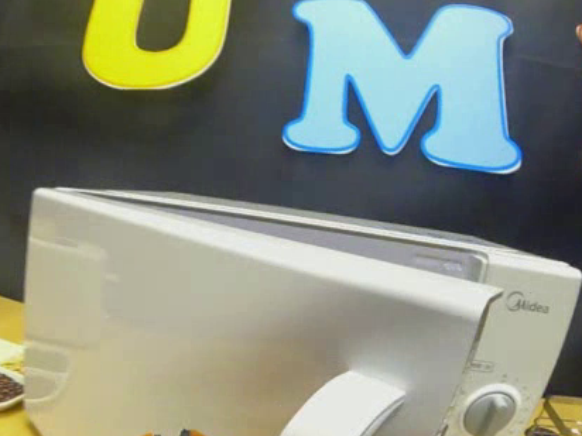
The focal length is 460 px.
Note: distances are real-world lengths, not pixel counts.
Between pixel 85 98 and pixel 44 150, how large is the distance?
0.433 feet

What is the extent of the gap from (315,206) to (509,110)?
33.7cm

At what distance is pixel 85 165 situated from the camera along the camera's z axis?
2.372 ft

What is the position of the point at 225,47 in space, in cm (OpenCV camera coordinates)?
(-9.1, -31.6, 69.4)

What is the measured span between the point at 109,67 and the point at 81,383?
66.5 centimetres

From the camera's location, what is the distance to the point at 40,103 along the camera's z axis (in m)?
0.73

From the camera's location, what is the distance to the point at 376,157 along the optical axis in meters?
0.65

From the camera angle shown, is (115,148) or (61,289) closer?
(61,289)

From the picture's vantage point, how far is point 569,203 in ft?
1.97

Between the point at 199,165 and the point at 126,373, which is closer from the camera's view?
the point at 126,373

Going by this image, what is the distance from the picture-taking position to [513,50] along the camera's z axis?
607 millimetres

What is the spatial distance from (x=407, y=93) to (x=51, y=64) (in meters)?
0.62

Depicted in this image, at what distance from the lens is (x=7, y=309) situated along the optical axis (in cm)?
64.8

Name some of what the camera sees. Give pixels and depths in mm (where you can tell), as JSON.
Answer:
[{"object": "round dial", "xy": [489, 412], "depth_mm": 259}, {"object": "rounded white handle", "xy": [331, 435]}]

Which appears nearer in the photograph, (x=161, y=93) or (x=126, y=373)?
(x=126, y=373)

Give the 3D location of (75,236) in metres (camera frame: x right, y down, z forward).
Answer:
(-0.128, 0.011, 0.256)

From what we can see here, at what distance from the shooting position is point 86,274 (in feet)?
0.79

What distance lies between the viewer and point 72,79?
72.8cm
